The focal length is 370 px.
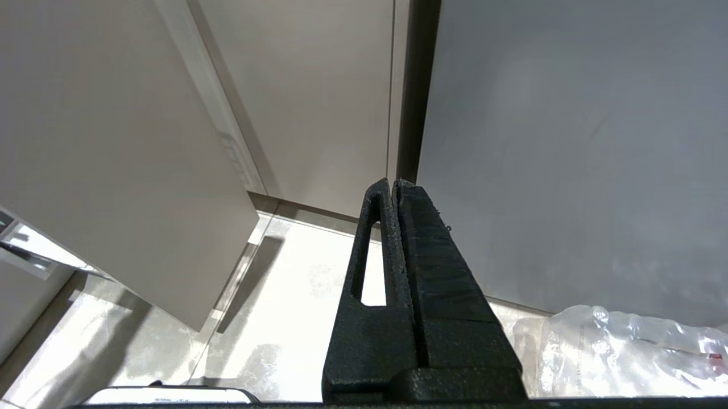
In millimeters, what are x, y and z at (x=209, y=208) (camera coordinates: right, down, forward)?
(-290, 3, 686)

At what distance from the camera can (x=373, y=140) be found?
0.616 meters

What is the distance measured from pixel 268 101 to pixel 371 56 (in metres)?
0.220

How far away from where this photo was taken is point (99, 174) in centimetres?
45.2

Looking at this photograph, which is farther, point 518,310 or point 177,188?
point 518,310

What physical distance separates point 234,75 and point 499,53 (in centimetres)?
42.8

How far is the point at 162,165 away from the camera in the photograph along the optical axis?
1.793 ft

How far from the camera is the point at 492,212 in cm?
54.4

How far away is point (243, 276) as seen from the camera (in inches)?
35.40

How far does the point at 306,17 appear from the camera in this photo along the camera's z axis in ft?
1.521

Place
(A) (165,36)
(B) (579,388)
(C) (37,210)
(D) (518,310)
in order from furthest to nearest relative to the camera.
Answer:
(D) (518,310), (B) (579,388), (A) (165,36), (C) (37,210)

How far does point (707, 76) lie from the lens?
299 millimetres

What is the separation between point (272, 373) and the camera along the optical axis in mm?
805

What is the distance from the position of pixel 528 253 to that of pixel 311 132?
16.69 inches

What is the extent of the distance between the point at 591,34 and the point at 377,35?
9.57 inches

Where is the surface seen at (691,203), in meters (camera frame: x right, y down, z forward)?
(0.379, -0.004, 0.410)

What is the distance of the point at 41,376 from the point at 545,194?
3.608ft

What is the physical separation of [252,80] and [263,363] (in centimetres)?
60.3

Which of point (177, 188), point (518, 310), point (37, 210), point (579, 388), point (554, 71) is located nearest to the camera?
point (554, 71)

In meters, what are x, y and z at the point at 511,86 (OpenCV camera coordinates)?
(0.151, -0.123, 0.368)

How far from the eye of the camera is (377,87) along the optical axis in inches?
20.62

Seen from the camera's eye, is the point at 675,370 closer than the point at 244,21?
No

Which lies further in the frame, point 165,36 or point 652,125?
point 165,36
